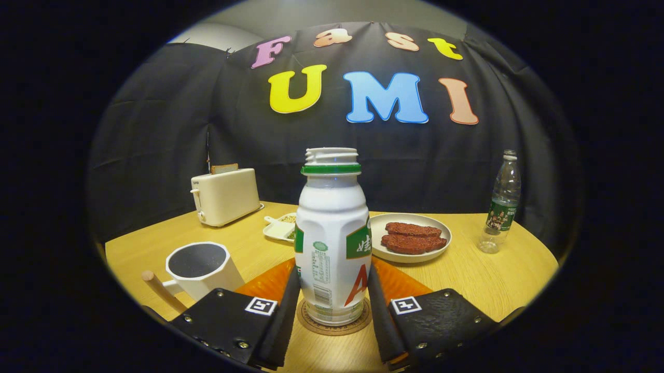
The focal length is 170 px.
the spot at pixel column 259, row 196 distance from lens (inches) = 35
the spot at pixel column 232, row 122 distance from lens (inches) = 33
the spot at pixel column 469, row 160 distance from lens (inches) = 22
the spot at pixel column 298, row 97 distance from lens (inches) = 27
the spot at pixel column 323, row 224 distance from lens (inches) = 4
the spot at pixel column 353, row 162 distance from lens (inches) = 4
